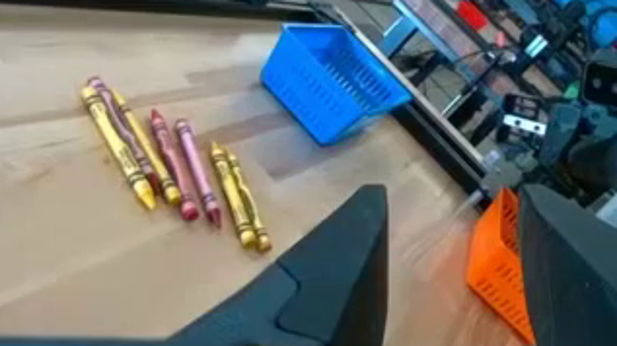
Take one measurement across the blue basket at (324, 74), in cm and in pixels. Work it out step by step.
True size ≈ 10.5 cm
Edge pixels: (283, 36), (368, 121)
Size in the image = √((368 − 283)² + (121 − 36)²) = 120 px
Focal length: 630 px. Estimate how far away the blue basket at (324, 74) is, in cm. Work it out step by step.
Distance from the camera = focal length × true size / size in the image = 630 × 10.5 / 120 = 55.1 cm
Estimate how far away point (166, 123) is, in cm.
42.1
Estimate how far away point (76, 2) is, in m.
0.443
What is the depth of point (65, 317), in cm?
26.4
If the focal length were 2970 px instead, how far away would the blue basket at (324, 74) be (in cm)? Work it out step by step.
Distance from the camera = focal length × true size / size in the image = 2970 × 10.5 / 120 = 259.9 cm
